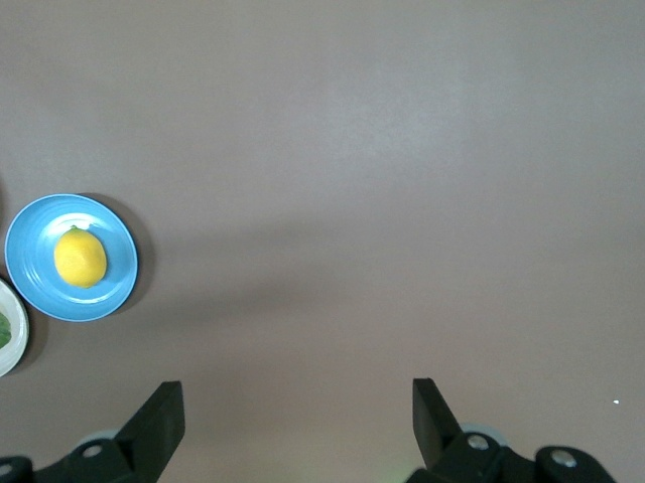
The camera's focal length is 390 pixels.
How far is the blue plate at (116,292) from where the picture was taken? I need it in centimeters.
59.7

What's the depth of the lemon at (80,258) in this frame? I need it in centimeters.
53.8

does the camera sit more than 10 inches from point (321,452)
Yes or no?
Yes

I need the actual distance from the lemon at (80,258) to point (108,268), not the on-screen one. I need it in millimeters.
57

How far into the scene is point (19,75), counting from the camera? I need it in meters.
0.553

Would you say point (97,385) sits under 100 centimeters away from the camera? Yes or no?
Yes

